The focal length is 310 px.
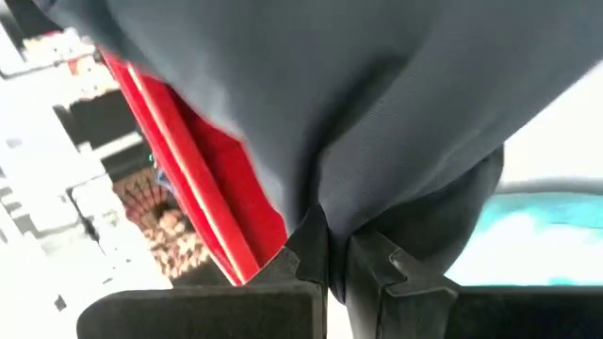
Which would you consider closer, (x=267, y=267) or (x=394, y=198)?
(x=267, y=267)

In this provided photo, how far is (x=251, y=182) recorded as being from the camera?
232mm

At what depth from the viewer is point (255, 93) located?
113mm

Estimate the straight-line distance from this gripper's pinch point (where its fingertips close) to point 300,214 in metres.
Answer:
0.013

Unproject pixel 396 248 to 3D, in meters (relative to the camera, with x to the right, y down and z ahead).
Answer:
(0.023, 0.018, 0.075)

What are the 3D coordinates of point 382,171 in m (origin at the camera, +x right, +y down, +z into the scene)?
(0.024, 0.000, 0.093)

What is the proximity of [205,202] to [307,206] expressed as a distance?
12.1 centimetres

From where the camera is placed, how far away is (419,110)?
94 millimetres

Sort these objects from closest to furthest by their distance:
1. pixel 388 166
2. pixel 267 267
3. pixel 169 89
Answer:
pixel 267 267, pixel 388 166, pixel 169 89

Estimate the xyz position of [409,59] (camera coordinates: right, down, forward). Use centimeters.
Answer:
(3.4, -3.7, 9.8)

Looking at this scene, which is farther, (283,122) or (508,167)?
(508,167)

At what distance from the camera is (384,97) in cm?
9.7

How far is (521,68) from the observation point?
96mm

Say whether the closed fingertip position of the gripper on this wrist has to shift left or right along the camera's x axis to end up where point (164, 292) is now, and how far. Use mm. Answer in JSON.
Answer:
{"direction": "left", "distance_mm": 26}

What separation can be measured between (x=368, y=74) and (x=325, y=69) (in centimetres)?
1.5

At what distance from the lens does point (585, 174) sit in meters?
0.207

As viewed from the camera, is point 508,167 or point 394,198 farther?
point 508,167

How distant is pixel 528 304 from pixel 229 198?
205 millimetres

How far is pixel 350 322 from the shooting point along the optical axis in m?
0.084

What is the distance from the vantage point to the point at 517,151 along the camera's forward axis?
23.6 cm

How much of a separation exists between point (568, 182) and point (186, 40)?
0.863ft

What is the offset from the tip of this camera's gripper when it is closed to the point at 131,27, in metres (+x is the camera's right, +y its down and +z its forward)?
(-0.075, -0.073, 0.004)

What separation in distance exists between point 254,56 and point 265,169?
0.041 meters

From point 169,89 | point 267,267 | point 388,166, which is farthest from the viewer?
point 169,89

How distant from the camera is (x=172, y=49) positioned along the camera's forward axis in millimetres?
114

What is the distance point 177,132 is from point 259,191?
72 mm

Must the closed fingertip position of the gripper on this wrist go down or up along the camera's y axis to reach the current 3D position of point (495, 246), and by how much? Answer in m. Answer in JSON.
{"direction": "down", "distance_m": 0.051}
